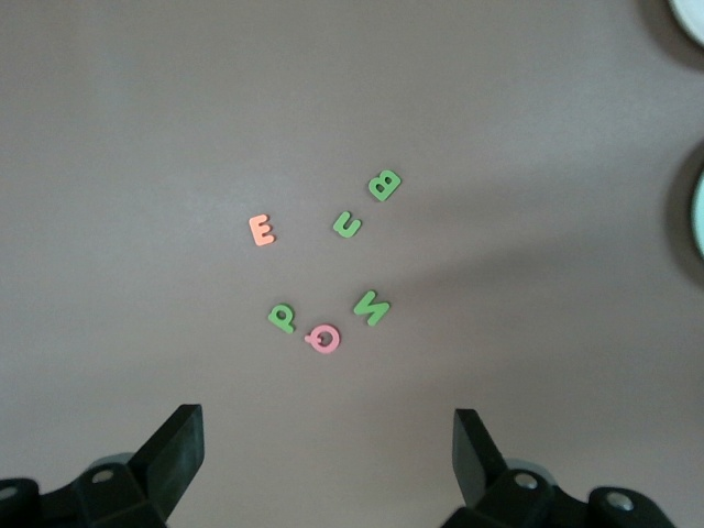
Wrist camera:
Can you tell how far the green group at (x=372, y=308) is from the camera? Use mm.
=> About 478mm.
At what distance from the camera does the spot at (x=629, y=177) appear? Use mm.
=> About 459mm.
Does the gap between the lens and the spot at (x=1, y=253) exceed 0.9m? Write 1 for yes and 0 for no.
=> 0
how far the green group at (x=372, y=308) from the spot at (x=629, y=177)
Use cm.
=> About 31.5cm.
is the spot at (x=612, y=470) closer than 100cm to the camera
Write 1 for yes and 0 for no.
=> 1
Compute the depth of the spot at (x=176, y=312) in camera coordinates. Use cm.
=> About 48.6cm.
